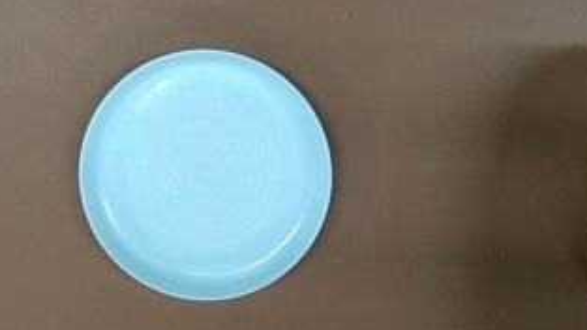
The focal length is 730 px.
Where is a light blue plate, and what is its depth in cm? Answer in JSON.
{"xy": [207, 171], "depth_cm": 54.6}
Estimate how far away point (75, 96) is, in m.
0.541
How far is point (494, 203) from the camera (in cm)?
55.2
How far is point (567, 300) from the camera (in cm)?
56.9
